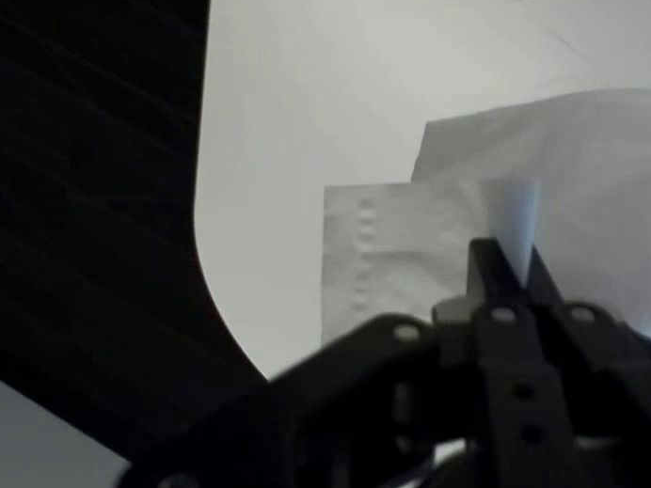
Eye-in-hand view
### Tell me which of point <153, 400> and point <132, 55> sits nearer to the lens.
Point <132, 55>, it seems.

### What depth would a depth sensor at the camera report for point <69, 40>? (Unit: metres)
The camera is 1.56 metres from point <69, 40>.

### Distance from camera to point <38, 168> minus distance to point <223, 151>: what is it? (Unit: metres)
1.43 metres farther.

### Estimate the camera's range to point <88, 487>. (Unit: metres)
Depth: 2.39 metres.

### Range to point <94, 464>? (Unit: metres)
The depth is 2.45 metres.

